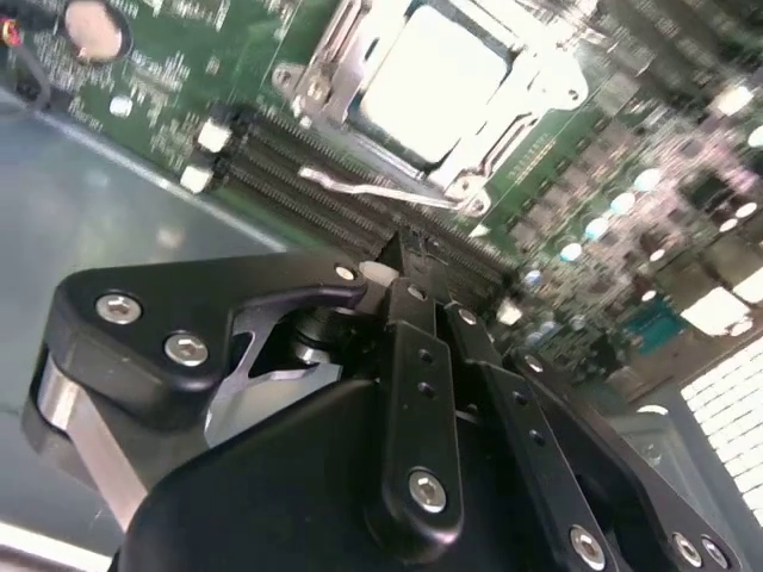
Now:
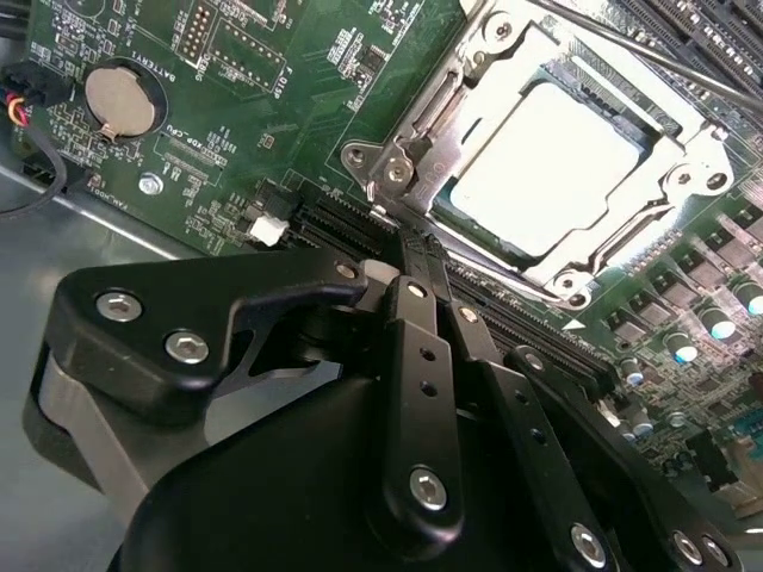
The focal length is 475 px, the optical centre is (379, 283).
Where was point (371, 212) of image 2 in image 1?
[299, 127]
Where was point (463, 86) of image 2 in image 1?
[360, 11]
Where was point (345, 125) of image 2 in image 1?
[274, 52]
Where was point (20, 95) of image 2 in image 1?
[12, 18]
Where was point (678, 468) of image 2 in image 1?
[586, 371]
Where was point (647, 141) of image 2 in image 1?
[510, 55]
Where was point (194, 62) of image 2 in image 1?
[151, 2]
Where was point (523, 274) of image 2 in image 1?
[428, 179]
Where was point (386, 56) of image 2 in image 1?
out of view
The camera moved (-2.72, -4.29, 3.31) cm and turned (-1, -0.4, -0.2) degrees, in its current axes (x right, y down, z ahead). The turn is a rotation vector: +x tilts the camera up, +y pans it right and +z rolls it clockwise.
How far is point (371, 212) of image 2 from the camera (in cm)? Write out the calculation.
Match in image 1: (299, 127)
Lens distortion: small
With the camera's turn undone = (299, 127) rotated by (1, 0.4, 0.2) degrees = (303, 118)
Disparity in y = 118 - 212 = -94 px
Pixels from centre = 118 - 283 = -165 px
Depth = (focal length * move down - pixels from centre * move ahead) / disparity = (475 * (-4.29) - (-165) * 3.31) / (-94) = (-2037.75 - (-546.15)) / (-94) = -1491.6 / (-94) = 15.9 cm
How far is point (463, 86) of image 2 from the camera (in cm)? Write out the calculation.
Match in image 1: (360, 11)
Lens distortion: small
With the camera's turn undone = (360, 11) rotated by (1, 0.4, 0.2) degrees = (364, 0)
Disparity in x = 364 - 463 = -99 px
Pixels from centre = 364 - 379 = -15 px
Depth = (focal length * move right - pixels from centre * move ahead) / disparity = (475 * (-2.72) - (-15) * 3.31) / (-99) = (-1292 - (-49.65)) / (-99) = -1242.35 / (-99) = 12.5 cm
